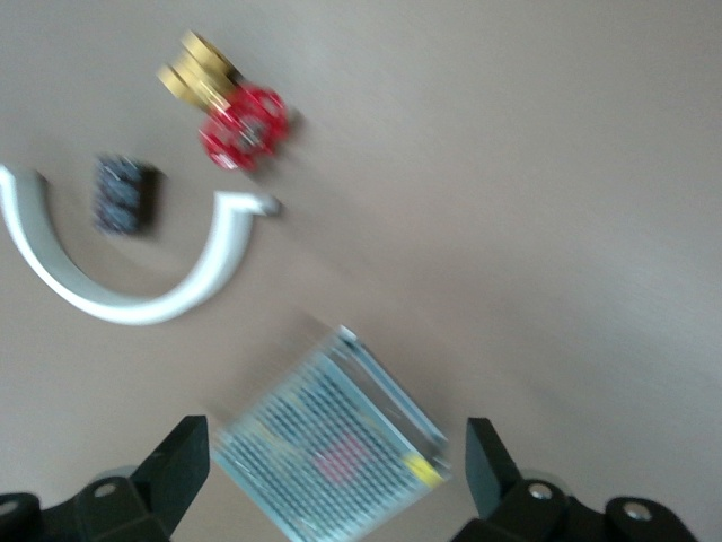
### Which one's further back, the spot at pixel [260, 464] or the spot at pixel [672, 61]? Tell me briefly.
The spot at pixel [260, 464], I'd say.

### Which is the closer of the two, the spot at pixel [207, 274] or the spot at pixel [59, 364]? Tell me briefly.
Should be the spot at pixel [207, 274].

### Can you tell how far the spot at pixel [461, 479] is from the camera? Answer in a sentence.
I'd estimate 30 centimetres.

